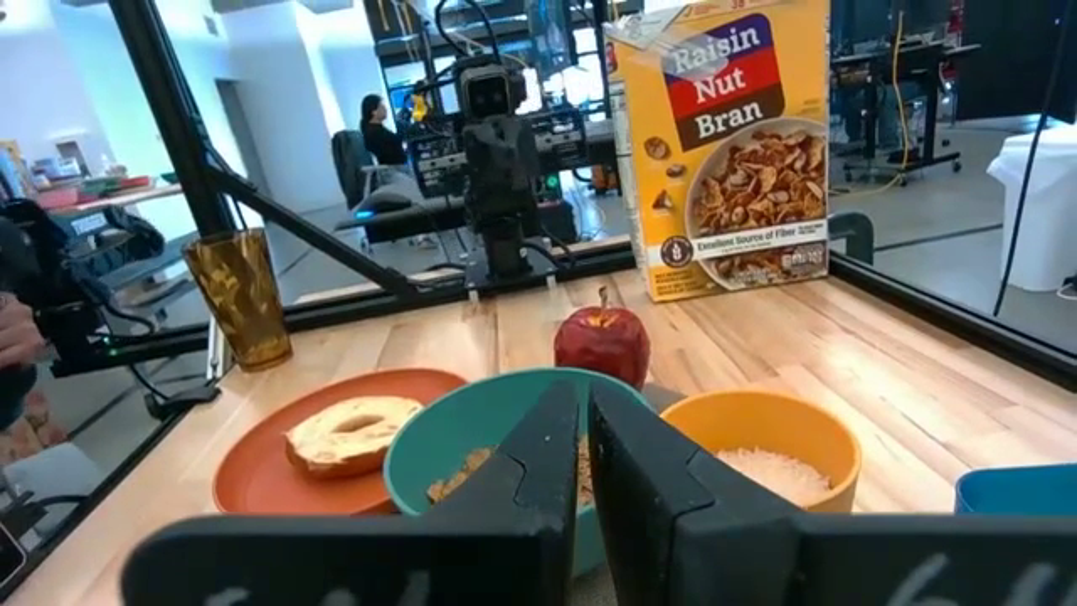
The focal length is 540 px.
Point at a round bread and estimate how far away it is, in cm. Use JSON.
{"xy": [339, 443], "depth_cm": 40.9}
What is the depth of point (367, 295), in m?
0.790
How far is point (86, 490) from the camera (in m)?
0.458
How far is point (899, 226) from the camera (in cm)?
324.7
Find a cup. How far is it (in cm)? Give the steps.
Position in the image: (229, 263)
Endpoints: (222, 235), (253, 371)
Span in the image = sqrt((253 - 222)^2 + (371 - 235)^2) = 139 px
Real span: about 16.3 cm
Distance = focal length * real span / span in the image = 540 * 16.3 / 139 = 63.3 cm
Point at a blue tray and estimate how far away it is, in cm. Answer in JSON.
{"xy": [1030, 495], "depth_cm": 23.0}
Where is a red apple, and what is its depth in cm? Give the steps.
Position in the image: (599, 342)
Endpoints: (565, 322), (649, 346)
Span in the image = sqrt((649 - 565)^2 + (346 - 322)^2) = 87 px
Real span: about 6.4 cm
Distance = focal length * real span / span in the image = 540 * 6.4 / 87 = 39.7 cm
